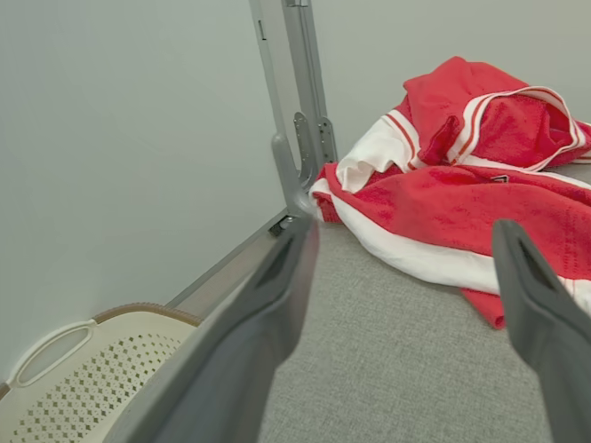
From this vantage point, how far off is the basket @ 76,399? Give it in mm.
Around 703 mm
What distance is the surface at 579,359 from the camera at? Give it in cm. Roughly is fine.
Around 7 cm
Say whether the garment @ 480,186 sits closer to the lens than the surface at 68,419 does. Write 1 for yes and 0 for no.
1
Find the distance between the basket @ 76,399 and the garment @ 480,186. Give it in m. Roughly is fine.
Around 0.67 m
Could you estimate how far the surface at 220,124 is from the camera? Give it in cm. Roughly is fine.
Around 79 cm
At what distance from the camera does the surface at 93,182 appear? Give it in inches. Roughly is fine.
Around 26 in
